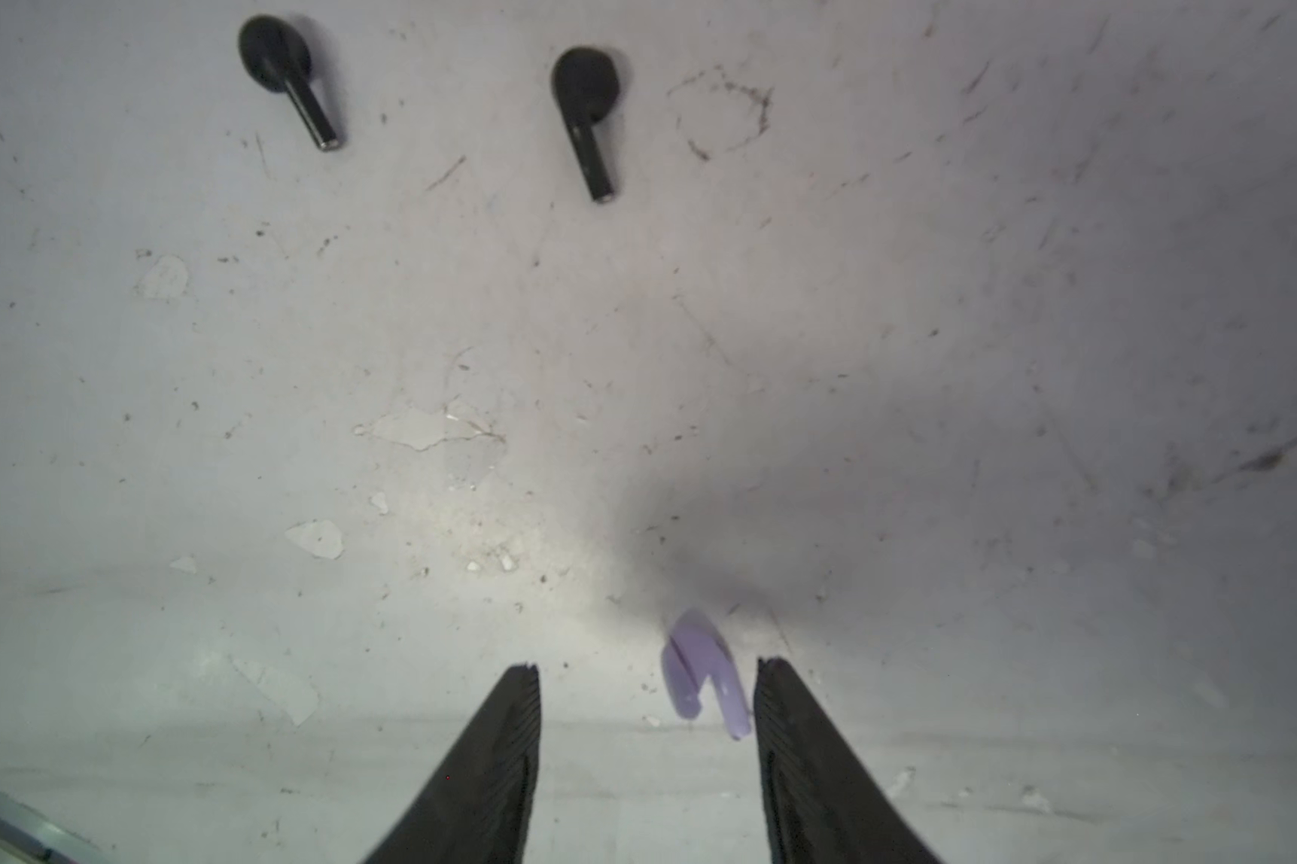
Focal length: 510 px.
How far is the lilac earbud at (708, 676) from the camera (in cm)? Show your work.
Physical size ≈ 1.9 cm
Edge pixels: (667, 690), (736, 667)
Size in pixels = sqrt((736 - 667)^2 + (690 - 667)^2) = 73 px
Distance = focal length * physical size / size in pixels = 510 * 1.9 / 73 = 13.3 cm
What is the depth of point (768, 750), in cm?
8.7
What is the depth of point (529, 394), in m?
0.136
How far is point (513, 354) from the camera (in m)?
0.136
